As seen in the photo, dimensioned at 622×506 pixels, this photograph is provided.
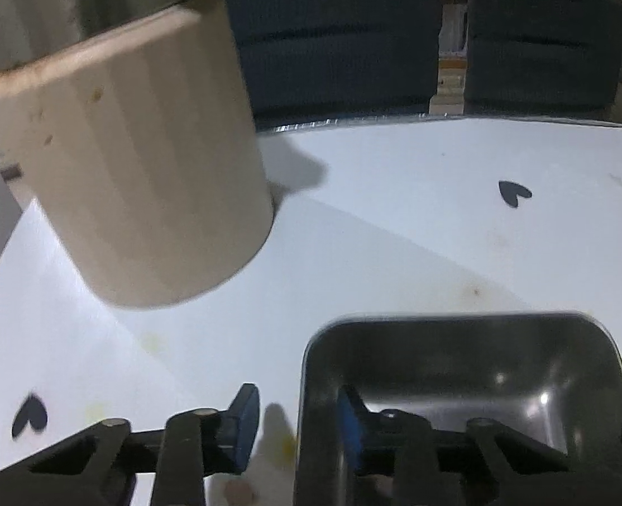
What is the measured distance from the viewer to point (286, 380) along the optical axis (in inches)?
8.11

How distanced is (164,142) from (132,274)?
8.9cm

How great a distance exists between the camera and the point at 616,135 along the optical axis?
1.151 feet

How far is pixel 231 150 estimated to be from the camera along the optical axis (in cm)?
22.9

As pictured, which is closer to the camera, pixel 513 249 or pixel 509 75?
pixel 513 249

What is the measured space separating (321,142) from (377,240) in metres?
0.128

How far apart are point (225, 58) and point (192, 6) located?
0.115 ft

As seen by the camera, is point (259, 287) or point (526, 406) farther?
point (259, 287)

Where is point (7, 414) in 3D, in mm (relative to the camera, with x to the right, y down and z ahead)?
(-193, 96, 199)

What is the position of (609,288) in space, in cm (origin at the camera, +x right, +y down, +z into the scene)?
(19.6, 1.7, 22.3)

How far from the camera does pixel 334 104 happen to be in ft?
2.364

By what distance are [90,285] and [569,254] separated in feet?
1.073

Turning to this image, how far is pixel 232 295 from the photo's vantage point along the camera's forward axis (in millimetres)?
248

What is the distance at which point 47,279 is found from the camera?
0.278 meters

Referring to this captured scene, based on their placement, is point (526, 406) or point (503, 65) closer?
point (526, 406)

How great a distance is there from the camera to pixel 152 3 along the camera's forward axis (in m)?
0.152

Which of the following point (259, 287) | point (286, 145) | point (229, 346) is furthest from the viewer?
point (286, 145)

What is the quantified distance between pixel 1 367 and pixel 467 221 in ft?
1.118

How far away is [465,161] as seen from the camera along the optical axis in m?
0.322

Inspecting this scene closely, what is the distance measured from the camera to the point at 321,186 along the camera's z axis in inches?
12.32

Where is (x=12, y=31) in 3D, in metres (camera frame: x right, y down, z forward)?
(-0.132, -0.105, 0.133)

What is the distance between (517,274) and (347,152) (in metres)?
0.171

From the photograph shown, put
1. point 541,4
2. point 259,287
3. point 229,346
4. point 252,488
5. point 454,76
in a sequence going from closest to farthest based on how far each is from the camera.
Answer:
point 252,488 < point 229,346 < point 259,287 < point 541,4 < point 454,76
